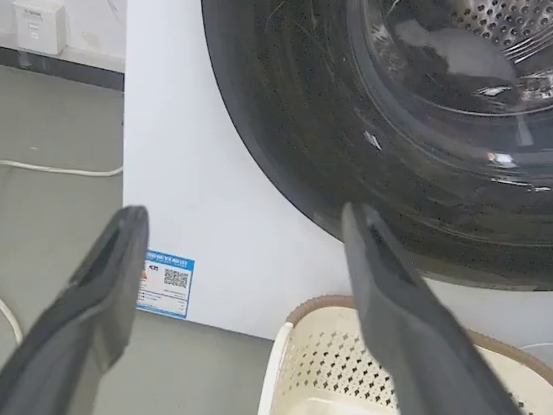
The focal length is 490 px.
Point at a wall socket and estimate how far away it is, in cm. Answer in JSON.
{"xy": [38, 12], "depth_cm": 95.9}
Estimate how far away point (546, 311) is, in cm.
49.0
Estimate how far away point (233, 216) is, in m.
0.480
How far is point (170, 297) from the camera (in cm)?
57.4
